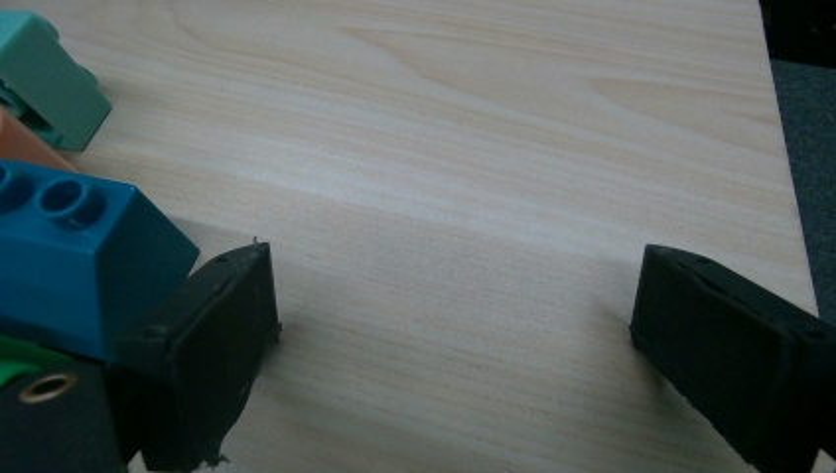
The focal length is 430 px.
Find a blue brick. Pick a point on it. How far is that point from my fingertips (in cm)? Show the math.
Where the fingertips would meet: pixel (451, 261), depth ≈ 11.2 cm
Blue brick: pixel (97, 257), depth ≈ 7.9 cm
Forward = object depth − fingertip depth = 7.9 − 11.2 = -3.3 cm
Right of the fingertips ≈ -6.8 cm
Down from the fingertips ≈ -0.3 cm
Total distance = √(forward² + right² + down²) = √((-3.3)² + (-6.8)² + (-0.3)²) = 7.6 cm
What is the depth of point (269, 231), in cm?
11.5
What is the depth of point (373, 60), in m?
0.145
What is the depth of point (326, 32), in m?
0.153
